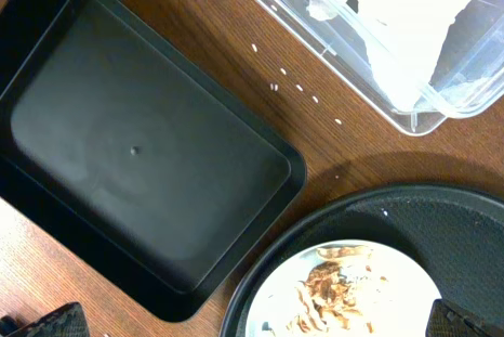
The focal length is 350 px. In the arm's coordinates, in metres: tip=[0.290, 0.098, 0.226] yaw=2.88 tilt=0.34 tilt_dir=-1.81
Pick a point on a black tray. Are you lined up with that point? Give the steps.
Black tray: pixel (84, 120)
Spot straight below the gripper: (261, 203)
Gap right in the image ≈ -0.163 m
Gap up in the image ≈ 0.076 m
Image right, in the arm's axes = (cos(yaw), sin(yaw)) = (cos(2.88), sin(2.88)) = (-0.966, 0.259)
Image up, in the arm's axes = (-sin(yaw), cos(yaw)) = (-0.259, -0.966)
Move = gap right * image right + gap up * image up = -0.163 * (-0.966, 0.259) + 0.076 * (-0.259, -0.966) = (0.138, -0.116) m
New position = tip + move = (0.290, 0.098) + (0.138, -0.116) = (0.428, -0.018) m
Distance to move = sqrt(0.138^2 + (-0.116)^2) = 0.180 m
Lined up (within 0.02 m)? 0.180 >= 0.02, so no
